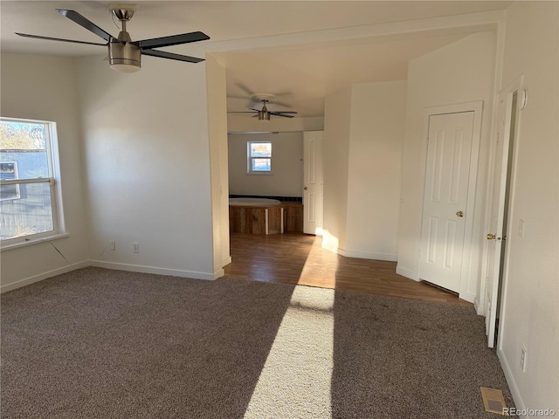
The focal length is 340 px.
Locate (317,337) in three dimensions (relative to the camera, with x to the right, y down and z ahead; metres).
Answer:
(0.31, 1.03, 2.74)

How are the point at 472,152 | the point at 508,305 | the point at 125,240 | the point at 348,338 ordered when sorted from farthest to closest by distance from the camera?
the point at 125,240, the point at 472,152, the point at 348,338, the point at 508,305

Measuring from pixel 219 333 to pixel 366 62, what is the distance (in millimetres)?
3264

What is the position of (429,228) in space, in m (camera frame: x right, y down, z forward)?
(1.71, 0.21, 3.89)

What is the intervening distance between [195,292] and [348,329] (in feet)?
5.57

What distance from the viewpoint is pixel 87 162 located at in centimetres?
445

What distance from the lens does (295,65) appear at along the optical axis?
4.06 meters

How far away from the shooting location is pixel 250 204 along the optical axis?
727cm

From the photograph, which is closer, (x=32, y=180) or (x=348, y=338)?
(x=348, y=338)

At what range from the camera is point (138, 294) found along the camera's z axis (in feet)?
12.0

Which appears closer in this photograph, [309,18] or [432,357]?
[432,357]

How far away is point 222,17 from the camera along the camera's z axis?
2.92m

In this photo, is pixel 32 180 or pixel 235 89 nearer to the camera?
pixel 32 180

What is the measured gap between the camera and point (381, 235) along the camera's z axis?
5008mm

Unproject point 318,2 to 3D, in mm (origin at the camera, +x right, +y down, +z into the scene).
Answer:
(298, -1588, 2602)

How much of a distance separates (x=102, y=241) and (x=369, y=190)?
3.78 m

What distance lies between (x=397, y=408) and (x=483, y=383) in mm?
662

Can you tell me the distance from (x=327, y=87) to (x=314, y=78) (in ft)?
1.62

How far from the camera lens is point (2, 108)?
11.7ft

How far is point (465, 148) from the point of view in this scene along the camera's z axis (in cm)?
346

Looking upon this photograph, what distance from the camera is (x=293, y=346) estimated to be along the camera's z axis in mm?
2605

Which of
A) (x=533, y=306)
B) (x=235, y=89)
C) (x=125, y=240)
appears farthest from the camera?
(x=235, y=89)

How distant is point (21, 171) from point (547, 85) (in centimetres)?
484
